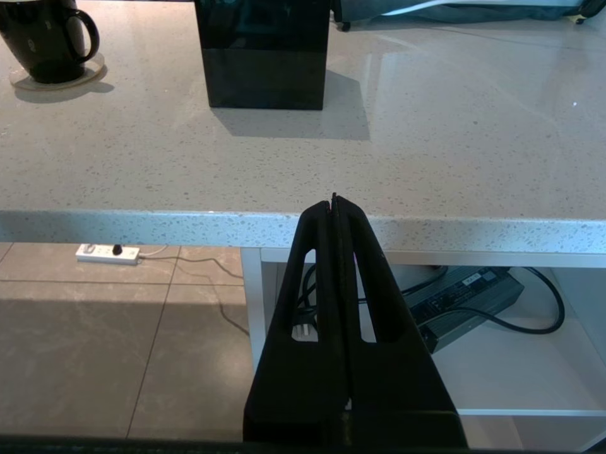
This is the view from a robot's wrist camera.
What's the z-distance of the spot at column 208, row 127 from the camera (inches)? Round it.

About 17 in

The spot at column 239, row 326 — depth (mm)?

About 1232 mm

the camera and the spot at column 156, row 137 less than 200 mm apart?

No

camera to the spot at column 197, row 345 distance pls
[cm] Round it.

About 118 cm

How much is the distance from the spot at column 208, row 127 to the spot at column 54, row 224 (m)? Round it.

About 0.17 m

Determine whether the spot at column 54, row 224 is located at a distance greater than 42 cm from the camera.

No

